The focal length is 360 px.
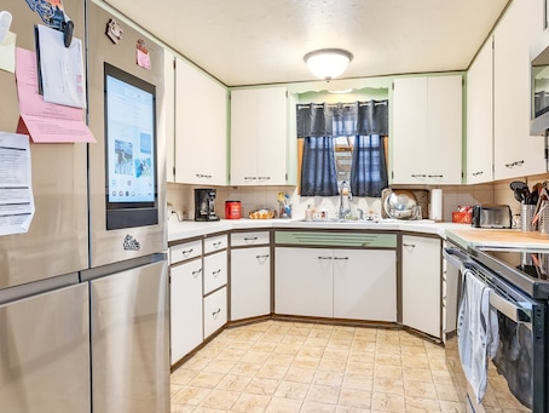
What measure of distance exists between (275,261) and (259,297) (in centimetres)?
34

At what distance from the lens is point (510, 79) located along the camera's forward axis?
192 cm

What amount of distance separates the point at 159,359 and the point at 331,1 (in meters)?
2.06

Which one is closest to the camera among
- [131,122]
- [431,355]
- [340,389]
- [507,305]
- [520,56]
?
[507,305]

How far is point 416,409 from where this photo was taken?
1887 millimetres

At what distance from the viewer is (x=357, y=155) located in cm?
357

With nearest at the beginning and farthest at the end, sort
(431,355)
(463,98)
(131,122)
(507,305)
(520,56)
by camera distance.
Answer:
(507,305) → (131,122) → (520,56) → (431,355) → (463,98)

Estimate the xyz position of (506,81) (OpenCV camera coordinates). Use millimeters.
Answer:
(1356, -729, 2001)

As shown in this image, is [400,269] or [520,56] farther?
[400,269]

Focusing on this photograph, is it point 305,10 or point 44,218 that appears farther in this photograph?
point 305,10

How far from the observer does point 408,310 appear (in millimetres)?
2886

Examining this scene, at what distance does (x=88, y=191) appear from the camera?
1.27m

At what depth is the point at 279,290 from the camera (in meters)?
3.27

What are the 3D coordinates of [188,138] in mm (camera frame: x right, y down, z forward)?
(-689, -553, 3013)

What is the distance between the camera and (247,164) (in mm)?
3687

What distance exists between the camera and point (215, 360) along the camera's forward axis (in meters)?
2.59

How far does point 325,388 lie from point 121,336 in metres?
1.27

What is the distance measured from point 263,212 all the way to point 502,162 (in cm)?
225

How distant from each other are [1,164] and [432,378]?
237 cm

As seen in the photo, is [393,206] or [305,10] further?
[393,206]

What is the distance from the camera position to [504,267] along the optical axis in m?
1.13

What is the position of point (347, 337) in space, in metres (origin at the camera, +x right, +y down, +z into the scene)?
(0.60, 1.04, 2.90)

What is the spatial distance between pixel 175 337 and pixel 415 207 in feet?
7.65
